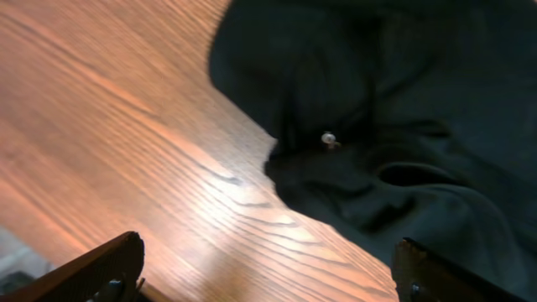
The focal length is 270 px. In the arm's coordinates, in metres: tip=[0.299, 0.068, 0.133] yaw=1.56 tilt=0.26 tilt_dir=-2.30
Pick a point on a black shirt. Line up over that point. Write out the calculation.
Black shirt: at (404, 109)
Going straight down, the gripper lands at: (301, 145)
Gap right in the image ≈ 0.076 m
Gap up in the image ≈ 0.033 m
Image right, in the arm's axes = (cos(yaw), sin(yaw)) = (cos(1.56), sin(1.56)) = (0.011, 1.000)
Image up, in the arm's axes = (-sin(yaw), cos(yaw)) = (-1.000, 0.011)
Move = gap right · image right + gap up · image up = 0.076 · (0.011, 1.000) + 0.033 · (-1.000, 0.011) = (-0.032, 0.076) m
New position = tip + move = (0.299, 0.068) + (-0.032, 0.076) = (0.267, 0.144) m
Length of the move = √((-0.032)² + 0.076²) = 0.082 m
Lined up before the move (within 0.02 m)? 0.082 ≥ 0.02, so no
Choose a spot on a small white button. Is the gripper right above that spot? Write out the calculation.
Small white button: at (329, 138)
Going straight down, the gripper lands at: (301, 145)
Gap right in the image ≈ 0.022 m
Gap up in the image ≈ 0.007 m
Image right, in the arm's axes = (cos(yaw), sin(yaw)) = (cos(1.56), sin(1.56)) = (0.011, 1.000)
Image up, in the arm's axes = (-sin(yaw), cos(yaw)) = (-1.000, 0.011)
Move = gap right · image right + gap up · image up = 0.022 · (0.011, 1.000) + 0.007 · (-1.000, 0.011) = (-0.007, 0.022) m
New position = tip + move = (0.299, 0.068) + (-0.007, 0.022) = (0.292, 0.090) m
Length of the move = √((-0.007)² + 0.022²) = 0.023 m
Lined up (within 0.02 m)? 0.023 ≥ 0.02, so no
